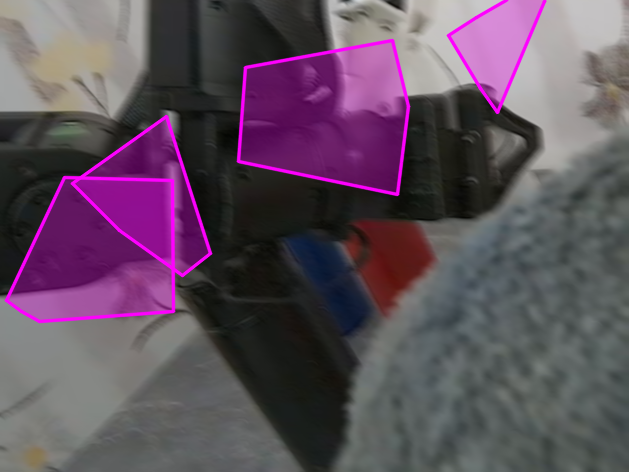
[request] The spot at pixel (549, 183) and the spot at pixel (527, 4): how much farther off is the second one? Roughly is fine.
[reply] Approximately 0.61 m
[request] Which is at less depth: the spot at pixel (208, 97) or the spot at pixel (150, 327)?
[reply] The spot at pixel (208, 97)
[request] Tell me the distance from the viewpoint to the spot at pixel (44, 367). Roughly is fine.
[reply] Approximately 0.84 m
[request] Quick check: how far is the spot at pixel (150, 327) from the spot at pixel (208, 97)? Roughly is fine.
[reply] Approximately 0.65 m
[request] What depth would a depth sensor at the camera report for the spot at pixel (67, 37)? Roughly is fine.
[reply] Approximately 0.83 m
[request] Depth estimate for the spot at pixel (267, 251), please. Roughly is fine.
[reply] Approximately 0.38 m
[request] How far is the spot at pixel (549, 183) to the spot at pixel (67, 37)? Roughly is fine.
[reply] Approximately 0.85 m
